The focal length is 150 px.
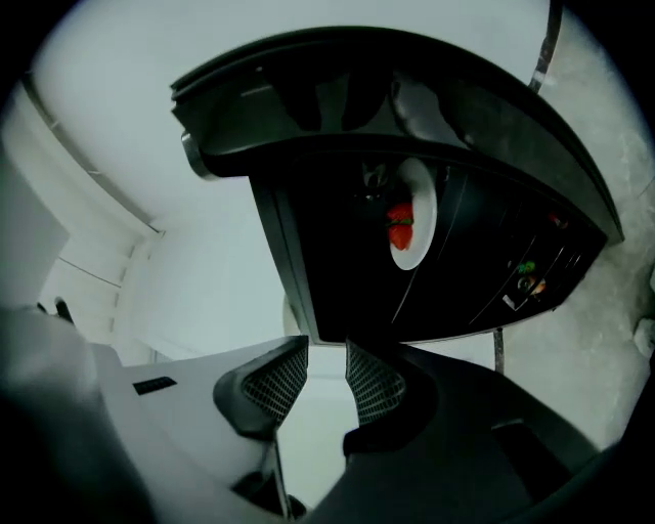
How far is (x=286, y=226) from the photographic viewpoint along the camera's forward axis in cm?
13.6

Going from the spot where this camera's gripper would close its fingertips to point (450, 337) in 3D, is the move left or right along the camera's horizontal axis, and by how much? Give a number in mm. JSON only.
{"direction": "right", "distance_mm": 279}

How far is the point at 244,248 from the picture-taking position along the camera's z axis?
883 mm

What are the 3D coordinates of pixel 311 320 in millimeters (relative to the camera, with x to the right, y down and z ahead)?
(-26, 99, 244)

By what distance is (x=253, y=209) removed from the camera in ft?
3.139

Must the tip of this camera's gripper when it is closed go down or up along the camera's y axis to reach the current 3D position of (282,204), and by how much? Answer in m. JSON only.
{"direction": "up", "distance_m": 0.100}

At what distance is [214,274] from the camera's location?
83.8cm

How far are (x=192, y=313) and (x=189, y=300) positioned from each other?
3.79 inches

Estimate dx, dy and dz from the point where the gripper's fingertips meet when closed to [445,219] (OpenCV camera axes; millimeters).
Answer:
(331, -165, 249)

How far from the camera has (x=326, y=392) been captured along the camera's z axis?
1.848ft

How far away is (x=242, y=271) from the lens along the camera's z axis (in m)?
0.825

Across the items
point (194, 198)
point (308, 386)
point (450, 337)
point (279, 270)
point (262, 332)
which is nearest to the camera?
point (279, 270)

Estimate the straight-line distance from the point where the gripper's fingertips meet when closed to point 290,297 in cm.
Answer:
10.7

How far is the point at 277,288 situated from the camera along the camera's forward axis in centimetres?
76.8

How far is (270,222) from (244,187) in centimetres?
89.3

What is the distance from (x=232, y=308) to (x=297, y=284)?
0.772 meters

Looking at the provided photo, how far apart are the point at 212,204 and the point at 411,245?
3.960ft

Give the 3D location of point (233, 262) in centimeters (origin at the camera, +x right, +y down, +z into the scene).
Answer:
(-56.4, 1.2, 85.4)

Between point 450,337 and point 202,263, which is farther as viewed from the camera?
point 202,263

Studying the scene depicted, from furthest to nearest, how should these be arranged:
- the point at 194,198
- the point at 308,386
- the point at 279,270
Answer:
the point at 194,198
the point at 308,386
the point at 279,270

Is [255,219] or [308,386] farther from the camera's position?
[255,219]

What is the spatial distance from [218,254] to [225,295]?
29.4 centimetres

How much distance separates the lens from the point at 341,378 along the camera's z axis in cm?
58.5

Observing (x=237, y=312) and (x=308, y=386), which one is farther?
(x=237, y=312)

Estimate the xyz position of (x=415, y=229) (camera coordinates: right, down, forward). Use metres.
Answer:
(0.111, -0.039, 0.178)

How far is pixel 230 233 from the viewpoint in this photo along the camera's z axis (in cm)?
93.9

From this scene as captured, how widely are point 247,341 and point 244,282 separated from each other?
0.313 m
